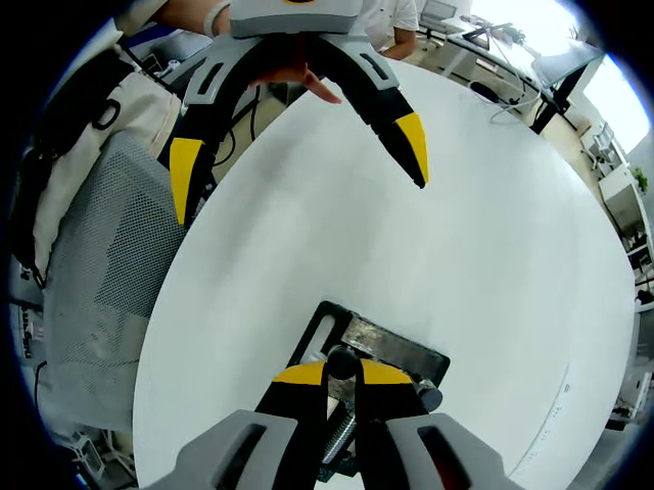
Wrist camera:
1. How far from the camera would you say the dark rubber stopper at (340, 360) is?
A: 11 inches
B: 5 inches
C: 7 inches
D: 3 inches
B
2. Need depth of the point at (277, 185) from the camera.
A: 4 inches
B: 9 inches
B
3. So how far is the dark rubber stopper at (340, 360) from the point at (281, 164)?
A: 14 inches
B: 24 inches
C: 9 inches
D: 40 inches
C
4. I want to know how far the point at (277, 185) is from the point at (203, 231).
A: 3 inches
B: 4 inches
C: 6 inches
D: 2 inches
B
